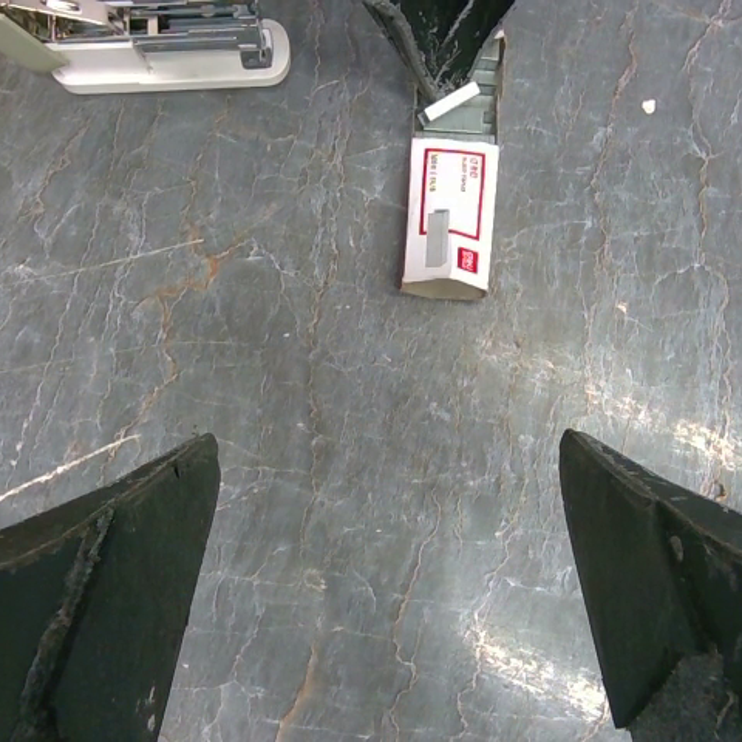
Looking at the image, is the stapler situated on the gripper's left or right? Left.
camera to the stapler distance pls Approximately 24.9 cm.
